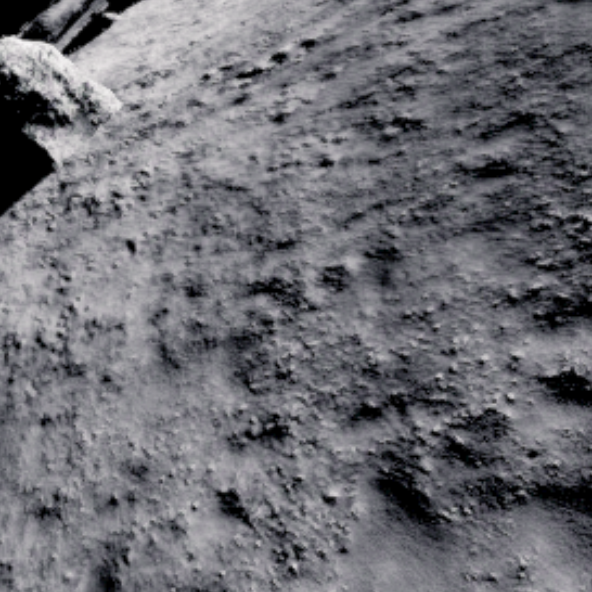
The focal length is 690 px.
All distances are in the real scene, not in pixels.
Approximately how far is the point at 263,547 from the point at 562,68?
26.8ft

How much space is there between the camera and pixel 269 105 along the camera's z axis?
684 inches

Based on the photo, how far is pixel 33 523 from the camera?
1048 cm

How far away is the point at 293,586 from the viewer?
716 centimetres

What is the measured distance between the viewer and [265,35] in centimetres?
2231

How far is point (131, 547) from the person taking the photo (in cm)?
891

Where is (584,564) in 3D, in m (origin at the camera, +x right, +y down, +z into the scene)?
(2.24, 2.12, 5.74)

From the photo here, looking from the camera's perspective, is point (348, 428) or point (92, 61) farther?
point (92, 61)

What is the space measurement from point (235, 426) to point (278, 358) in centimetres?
116

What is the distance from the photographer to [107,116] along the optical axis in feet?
85.9

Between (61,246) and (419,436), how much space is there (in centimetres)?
1374

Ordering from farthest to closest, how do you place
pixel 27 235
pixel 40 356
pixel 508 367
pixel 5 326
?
pixel 27 235, pixel 5 326, pixel 40 356, pixel 508 367

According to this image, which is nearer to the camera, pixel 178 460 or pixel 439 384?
pixel 439 384

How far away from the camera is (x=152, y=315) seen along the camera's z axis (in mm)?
13051

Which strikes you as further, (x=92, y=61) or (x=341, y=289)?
(x=92, y=61)

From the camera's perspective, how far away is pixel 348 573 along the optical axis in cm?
693

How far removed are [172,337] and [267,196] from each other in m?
3.61

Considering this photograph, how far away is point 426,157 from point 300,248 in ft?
8.21

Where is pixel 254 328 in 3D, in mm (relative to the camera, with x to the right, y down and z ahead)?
(-694, 498, 10826)

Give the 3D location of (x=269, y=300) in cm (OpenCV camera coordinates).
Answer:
(-47, 6, 1114)

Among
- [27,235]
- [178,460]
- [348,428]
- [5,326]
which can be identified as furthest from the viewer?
[27,235]

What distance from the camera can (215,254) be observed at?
13328 millimetres

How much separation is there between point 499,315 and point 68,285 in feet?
37.3
